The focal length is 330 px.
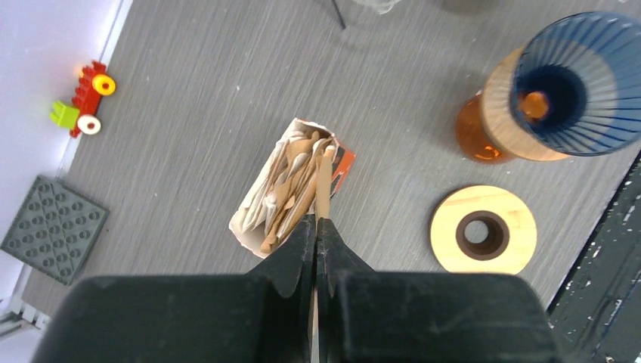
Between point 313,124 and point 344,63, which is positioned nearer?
point 313,124

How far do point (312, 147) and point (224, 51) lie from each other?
246 mm

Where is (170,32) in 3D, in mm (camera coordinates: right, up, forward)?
(-221, 223, 478)

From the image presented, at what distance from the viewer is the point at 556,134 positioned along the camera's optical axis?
0.255 m

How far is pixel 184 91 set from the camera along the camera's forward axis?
0.477 metres

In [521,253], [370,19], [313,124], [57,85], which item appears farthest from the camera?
[57,85]

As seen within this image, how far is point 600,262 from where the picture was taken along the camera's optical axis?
392mm

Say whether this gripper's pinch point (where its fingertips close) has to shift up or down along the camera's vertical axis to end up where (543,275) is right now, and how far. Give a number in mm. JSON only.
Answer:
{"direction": "down", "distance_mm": 97}

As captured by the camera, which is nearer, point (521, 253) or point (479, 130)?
point (479, 130)

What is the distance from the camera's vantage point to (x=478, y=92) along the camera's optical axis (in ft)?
1.341

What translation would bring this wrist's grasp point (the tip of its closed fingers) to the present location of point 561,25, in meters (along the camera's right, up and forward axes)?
(0.166, 0.125, 0.070)

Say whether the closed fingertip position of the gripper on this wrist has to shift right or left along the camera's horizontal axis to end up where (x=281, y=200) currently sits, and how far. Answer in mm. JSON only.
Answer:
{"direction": "left", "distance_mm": 35}

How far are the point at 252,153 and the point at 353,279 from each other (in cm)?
44.3

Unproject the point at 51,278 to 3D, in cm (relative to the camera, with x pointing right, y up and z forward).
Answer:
(-44.2, -15.6, 53.0)

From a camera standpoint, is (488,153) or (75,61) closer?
(488,153)

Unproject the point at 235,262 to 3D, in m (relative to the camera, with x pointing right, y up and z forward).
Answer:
(-0.123, -0.114, 0.474)

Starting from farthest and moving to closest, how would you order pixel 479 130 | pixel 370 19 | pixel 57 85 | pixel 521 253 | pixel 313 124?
pixel 57 85, pixel 370 19, pixel 521 253, pixel 479 130, pixel 313 124

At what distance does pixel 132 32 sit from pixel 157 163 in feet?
0.664

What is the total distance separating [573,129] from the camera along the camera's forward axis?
259 mm

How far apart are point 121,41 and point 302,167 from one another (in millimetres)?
390

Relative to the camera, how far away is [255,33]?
17.95 inches

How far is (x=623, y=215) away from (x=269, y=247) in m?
0.418

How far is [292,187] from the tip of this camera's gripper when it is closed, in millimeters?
175

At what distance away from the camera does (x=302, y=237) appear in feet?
0.370

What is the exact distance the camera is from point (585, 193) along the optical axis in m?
0.393

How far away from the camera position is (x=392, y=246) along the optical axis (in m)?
0.435

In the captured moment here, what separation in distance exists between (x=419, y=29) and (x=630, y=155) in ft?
0.962
